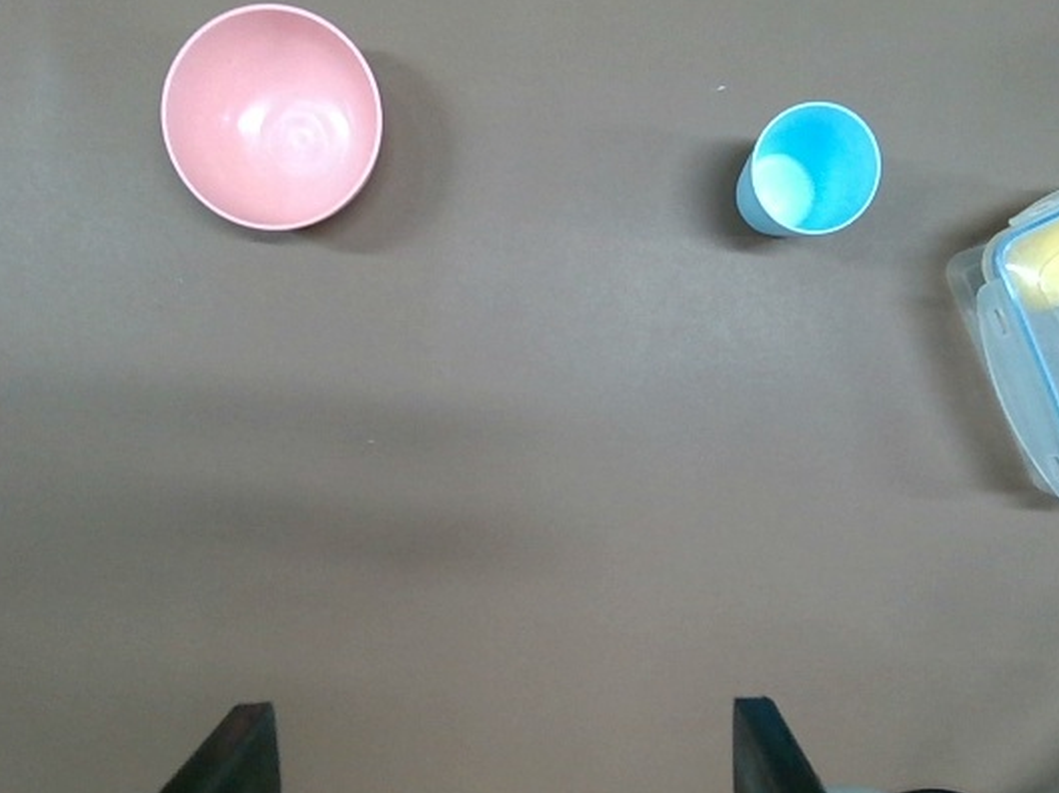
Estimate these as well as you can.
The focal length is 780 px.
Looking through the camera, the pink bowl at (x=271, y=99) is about fifty-one centimetres away.
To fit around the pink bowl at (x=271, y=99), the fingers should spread fourteen centimetres.
